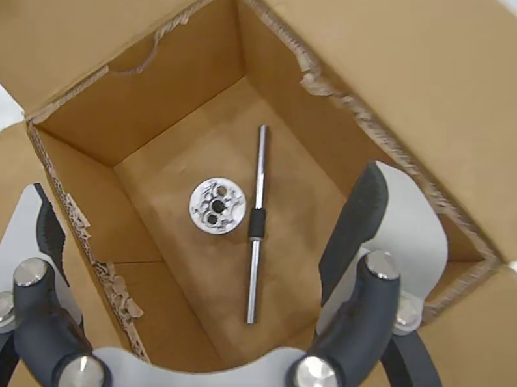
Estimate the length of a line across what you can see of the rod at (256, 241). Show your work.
Real size ≈ 21.8 cm
Edge pixels: (254, 323), (259, 127)
Size in pixels = √((259 - 254)² + (323 - 127)²) = 196 px
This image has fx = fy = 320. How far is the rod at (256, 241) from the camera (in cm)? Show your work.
Distance from the camera = focal length × real size / size in pixels = 320 × 21.8 / 196 = 35.6 cm
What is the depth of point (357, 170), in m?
0.278
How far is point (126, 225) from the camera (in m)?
0.343
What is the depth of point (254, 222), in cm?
35.7
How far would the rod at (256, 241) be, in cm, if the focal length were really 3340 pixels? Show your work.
Distance from the camera = focal length × real size / size in pixels = 3340 × 21.8 / 196 = 371.5 cm
